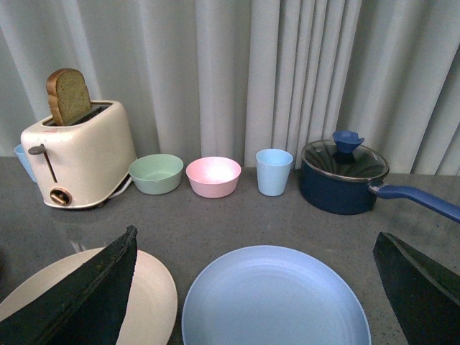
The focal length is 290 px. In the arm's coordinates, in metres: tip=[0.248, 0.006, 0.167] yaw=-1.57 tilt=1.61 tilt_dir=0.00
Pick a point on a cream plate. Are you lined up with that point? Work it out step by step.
Cream plate: at (149, 321)
Going straight down, the gripper lands: below the picture
Gap right in the picture ≈ -0.115 m
Gap up in the picture ≈ 0.146 m
Picture right, in the arm's axes = (cos(yaw), sin(yaw)) = (cos(-1.57), sin(-1.57)) = (0.001, -1.000)
Picture up, in the arm's axes = (-sin(yaw), cos(yaw)) = (1.000, 0.001)
Move = gap right × picture right + gap up × picture up = -0.115 × (0.001, -1.000) + 0.146 × (1.000, 0.001) = (0.146, 0.115) m
Goal = tip + move = (0.248, 0.006) + (0.146, 0.115) = (0.394, 0.121) m
Distance to move = √(0.146² + 0.115²) = 0.186 m
Lined up (within 0.02 m)? 0.186 ≥ 0.02, so no
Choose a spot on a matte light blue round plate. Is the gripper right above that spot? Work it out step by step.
Matte light blue round plate: at (266, 295)
Going straight down, the gripper lands: below the picture
Gap right in the picture ≈ 0.033 m
Gap up in the picture ≈ 0.189 m
Picture right, in the arm's axes = (cos(yaw), sin(yaw)) = (cos(-1.57), sin(-1.57)) = (0.001, -1.000)
Picture up, in the arm's axes = (-sin(yaw), cos(yaw)) = (1.000, 0.001)
Move = gap right × picture right + gap up × picture up = 0.033 × (0.001, -1.000) + 0.189 × (1.000, 0.001) = (0.189, -0.033) m
Goal = tip + move = (0.248, 0.006) + (0.189, -0.033) = (0.437, -0.027) m
Distance to move = √(0.189² + (-0.033)²) = 0.192 m
Lined up (within 0.02 m)? 0.192 ≥ 0.02, so no
